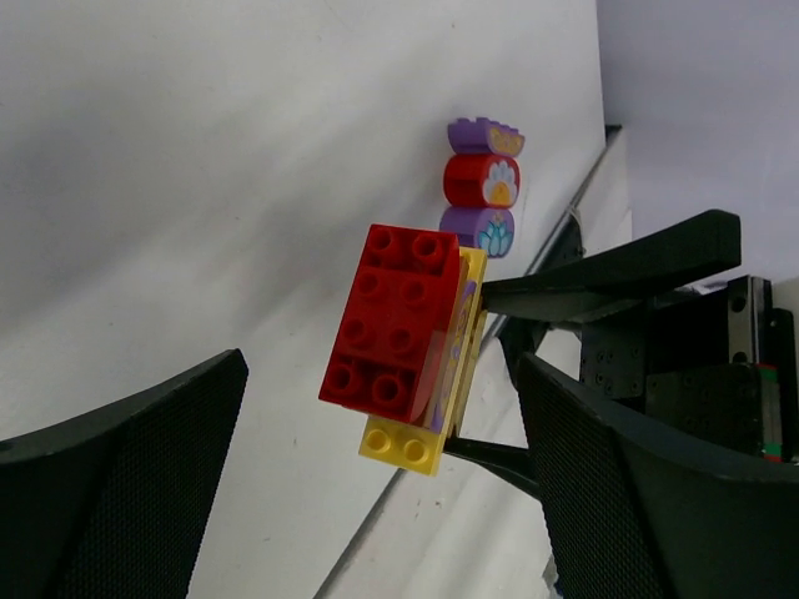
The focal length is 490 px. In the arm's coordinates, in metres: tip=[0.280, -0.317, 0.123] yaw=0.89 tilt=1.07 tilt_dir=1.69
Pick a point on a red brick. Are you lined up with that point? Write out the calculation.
Red brick: at (393, 318)
Going straight down, the gripper lands at: (358, 355)
Offset right in the picture ≈ 0.011 m
Offset up in the picture ≈ 0.010 m
Picture right, in the arm's axes = (cos(yaw), sin(yaw)) = (cos(0.89), sin(0.89)) = (0.629, 0.777)
Picture up, in the arm's axes = (-sin(yaw), cos(yaw)) = (-0.777, 0.629)
Move = offset right × picture right + offset up × picture up = 0.011 × (0.629, 0.777) + 0.010 × (-0.777, 0.629) = (-0.001, 0.015) m
Goal = tip + move = (0.280, -0.317) + (-0.001, 0.015) = (0.279, -0.302) m
Distance to move = √((-0.001)² + 0.015²) = 0.015 m
Lined up (within 0.02 m)? 0.015 < 0.02, so yes
